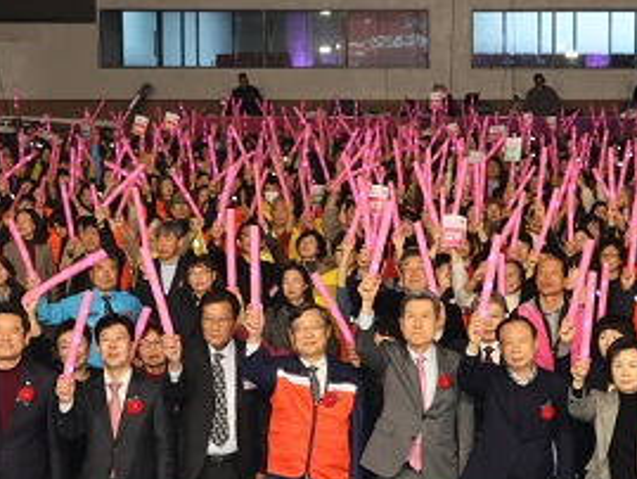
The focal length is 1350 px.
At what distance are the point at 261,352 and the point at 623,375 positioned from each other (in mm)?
1555

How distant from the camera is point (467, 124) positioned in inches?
633

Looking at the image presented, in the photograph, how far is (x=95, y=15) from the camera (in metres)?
21.7

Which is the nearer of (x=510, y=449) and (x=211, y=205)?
(x=510, y=449)

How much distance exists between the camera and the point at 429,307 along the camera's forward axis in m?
5.73

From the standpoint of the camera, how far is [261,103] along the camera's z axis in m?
19.7

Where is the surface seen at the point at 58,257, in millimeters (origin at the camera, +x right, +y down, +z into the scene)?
(-1765, 119, 9349)

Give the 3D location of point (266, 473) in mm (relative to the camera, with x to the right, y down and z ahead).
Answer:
(-221, 1006, 5869)

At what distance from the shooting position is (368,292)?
581 cm

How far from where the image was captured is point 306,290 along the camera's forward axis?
679 cm

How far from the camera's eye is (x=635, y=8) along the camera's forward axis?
2076 cm

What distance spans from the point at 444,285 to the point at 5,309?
2.44 metres

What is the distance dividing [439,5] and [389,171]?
8.74m

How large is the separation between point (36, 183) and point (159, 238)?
4.43 metres

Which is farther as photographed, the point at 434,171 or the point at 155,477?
the point at 434,171

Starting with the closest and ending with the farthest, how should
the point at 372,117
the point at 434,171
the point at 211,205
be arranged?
1. the point at 211,205
2. the point at 434,171
3. the point at 372,117

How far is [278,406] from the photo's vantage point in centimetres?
584

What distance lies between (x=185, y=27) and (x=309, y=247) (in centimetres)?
1446

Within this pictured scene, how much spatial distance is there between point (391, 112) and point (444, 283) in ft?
44.7

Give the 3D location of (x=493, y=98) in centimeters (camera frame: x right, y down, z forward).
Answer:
(280, -225, 2132)

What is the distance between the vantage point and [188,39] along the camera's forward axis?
21.9 m

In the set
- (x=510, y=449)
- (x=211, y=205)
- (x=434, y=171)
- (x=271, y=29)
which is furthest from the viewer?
(x=271, y=29)

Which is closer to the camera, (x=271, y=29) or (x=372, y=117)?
(x=372, y=117)
